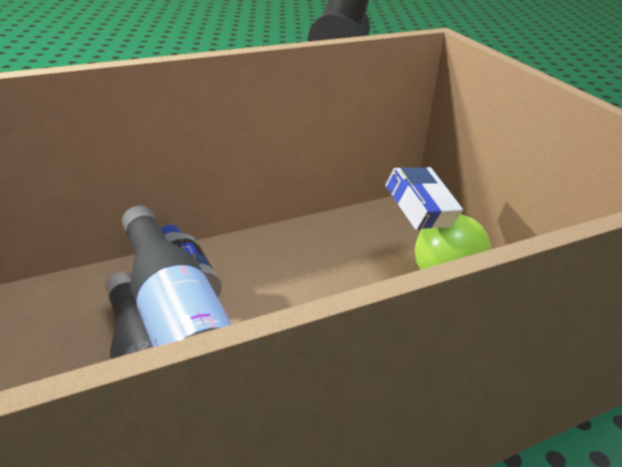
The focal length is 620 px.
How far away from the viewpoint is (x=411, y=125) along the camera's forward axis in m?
0.790

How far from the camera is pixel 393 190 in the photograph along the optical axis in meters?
0.647

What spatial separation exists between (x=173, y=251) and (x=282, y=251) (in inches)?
8.82

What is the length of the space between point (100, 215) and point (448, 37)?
44.5 centimetres

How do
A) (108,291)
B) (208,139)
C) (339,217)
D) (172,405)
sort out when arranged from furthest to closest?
(339,217)
(208,139)
(108,291)
(172,405)

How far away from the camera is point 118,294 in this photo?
579 mm

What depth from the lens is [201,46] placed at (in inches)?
52.20

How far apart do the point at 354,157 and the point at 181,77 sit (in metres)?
0.249

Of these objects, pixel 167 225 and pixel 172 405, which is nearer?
pixel 172 405

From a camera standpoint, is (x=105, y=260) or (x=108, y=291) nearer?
(x=108, y=291)

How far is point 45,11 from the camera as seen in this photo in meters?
1.475

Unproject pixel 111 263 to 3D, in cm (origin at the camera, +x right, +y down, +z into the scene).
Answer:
(-22.1, 3.3, 68.6)

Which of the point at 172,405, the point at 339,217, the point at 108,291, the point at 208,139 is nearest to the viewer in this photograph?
the point at 172,405

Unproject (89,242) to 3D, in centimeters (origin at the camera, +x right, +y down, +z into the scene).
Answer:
(-23.8, 1.0, 66.8)

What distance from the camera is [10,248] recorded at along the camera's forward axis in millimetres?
630

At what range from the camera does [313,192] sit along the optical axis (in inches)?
30.47

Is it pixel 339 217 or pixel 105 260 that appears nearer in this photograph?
pixel 105 260

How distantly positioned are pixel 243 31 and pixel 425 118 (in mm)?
770

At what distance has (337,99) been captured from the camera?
0.717 metres

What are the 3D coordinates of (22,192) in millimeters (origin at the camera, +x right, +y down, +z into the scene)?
(-281, -40, 605)

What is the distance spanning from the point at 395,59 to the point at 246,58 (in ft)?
0.614

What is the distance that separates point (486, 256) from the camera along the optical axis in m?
0.360

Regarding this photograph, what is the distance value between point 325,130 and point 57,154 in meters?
0.296
